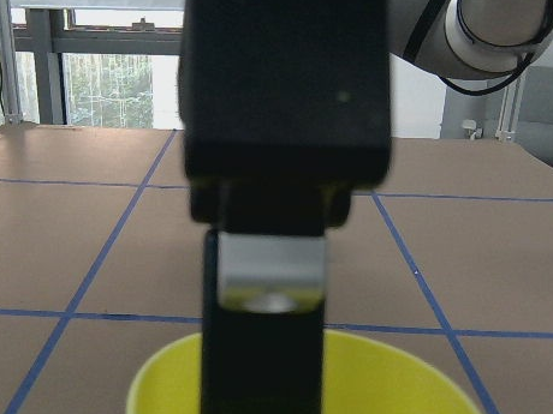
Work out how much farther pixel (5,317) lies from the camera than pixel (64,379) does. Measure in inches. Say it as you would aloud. Three inches.
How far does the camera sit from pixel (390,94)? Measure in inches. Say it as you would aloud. Four inches.
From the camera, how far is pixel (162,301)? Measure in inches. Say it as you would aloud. Twenty-four inches.
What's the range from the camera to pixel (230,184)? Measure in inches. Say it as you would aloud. Four inches.
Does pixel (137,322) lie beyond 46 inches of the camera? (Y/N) N.
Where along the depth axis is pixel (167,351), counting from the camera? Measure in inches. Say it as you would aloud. Eight inches.
